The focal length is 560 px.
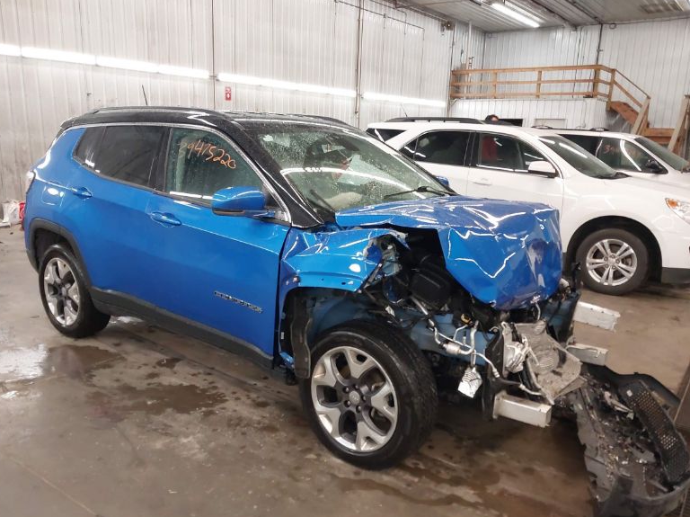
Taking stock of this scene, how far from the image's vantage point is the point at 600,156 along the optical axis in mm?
8116

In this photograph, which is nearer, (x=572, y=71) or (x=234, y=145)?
(x=234, y=145)

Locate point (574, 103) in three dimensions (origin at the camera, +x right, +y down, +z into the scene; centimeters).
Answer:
(718, -483, 1765)

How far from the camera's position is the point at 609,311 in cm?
328

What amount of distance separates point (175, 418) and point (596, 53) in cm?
2034

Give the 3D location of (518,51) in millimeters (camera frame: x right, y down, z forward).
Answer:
(6448, -7669, 20939)

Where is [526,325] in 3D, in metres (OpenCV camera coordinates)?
(0.87, 0.32, 2.70)

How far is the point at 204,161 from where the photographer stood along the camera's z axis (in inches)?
129

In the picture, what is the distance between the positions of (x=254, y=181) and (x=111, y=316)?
8.07 feet

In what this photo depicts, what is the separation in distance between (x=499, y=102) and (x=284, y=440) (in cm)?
1827

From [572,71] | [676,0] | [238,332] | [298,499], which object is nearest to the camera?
[298,499]

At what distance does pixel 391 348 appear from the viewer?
8.24ft

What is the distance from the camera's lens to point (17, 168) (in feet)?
31.3

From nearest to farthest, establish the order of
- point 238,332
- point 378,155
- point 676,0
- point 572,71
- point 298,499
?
point 298,499 < point 238,332 < point 378,155 < point 676,0 < point 572,71

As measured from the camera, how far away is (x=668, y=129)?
17412 mm

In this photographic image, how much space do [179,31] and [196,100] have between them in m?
1.36

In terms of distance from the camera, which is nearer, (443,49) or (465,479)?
(465,479)

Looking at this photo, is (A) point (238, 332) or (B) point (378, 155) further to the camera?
(B) point (378, 155)

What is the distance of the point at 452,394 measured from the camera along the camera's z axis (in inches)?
107

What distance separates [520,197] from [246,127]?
4.06 meters

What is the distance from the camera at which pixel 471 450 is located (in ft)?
9.64

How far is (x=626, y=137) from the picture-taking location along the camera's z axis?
818cm

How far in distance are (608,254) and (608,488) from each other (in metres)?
4.24
